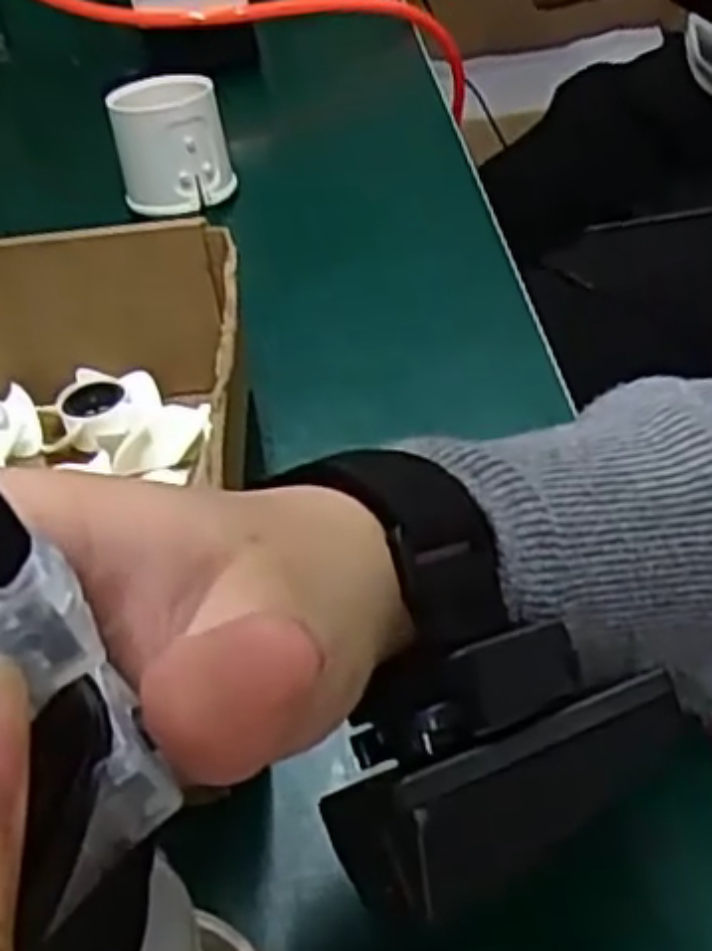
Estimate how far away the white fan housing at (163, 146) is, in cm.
56.6
